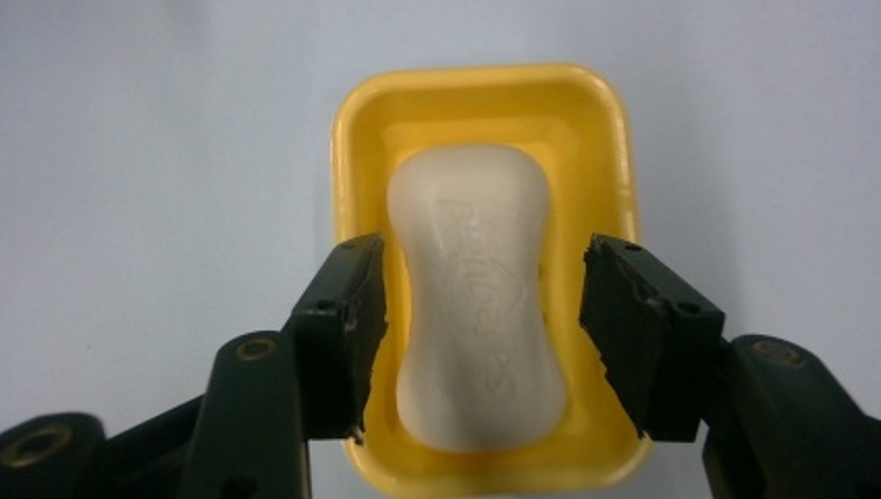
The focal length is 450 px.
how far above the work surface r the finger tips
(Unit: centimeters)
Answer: 5.8
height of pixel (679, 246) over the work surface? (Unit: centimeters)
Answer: 0.0
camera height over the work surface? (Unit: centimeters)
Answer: 17.1
